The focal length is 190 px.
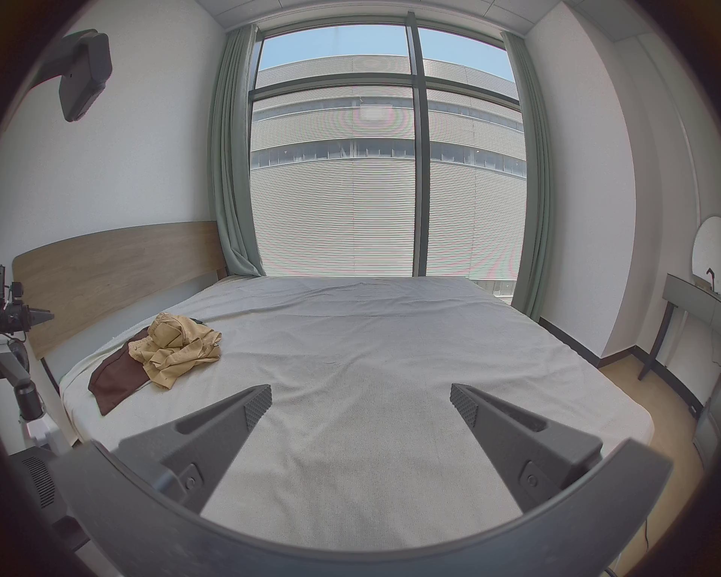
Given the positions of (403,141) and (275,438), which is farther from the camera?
(403,141)

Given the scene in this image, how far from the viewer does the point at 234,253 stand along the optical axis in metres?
1.331

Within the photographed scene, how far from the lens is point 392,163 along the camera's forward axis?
1.349 m

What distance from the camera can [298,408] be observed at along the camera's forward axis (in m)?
0.373

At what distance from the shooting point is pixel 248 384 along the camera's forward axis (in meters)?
0.428

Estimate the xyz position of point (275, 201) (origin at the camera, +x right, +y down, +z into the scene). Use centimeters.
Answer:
(-67.1, -68.8, 138.2)

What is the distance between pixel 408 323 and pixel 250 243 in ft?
4.324

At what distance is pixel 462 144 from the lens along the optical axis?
1.192 meters

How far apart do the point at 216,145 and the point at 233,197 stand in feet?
1.536

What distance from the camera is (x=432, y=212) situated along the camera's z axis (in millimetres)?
1353

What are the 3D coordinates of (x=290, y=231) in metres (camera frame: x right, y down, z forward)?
(-0.555, -0.456, 1.455)

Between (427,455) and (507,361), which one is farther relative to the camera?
(507,361)

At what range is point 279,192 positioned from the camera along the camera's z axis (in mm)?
1364

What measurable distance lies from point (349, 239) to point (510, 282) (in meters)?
1.473

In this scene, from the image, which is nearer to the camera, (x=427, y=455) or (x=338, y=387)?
(x=427, y=455)

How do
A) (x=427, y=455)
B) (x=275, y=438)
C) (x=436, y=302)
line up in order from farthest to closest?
1. (x=436, y=302)
2. (x=275, y=438)
3. (x=427, y=455)

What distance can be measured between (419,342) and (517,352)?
339 millimetres

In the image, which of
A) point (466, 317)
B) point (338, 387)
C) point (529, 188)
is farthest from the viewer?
point (529, 188)

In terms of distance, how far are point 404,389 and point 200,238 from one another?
1591mm

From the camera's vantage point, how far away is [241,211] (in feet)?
4.196

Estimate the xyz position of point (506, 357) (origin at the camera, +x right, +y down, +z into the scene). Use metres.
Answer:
(0.452, 0.213, 0.497)

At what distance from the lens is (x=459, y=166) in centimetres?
124.3

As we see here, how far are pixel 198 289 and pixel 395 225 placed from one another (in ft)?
5.217
